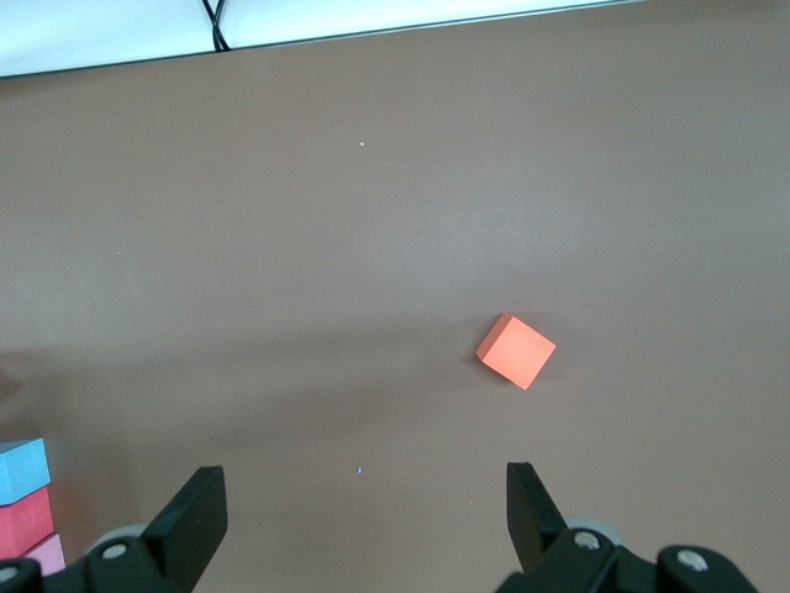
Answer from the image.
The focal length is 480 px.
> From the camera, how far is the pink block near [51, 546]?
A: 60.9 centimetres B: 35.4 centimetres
A
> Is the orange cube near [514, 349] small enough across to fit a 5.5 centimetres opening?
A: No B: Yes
A
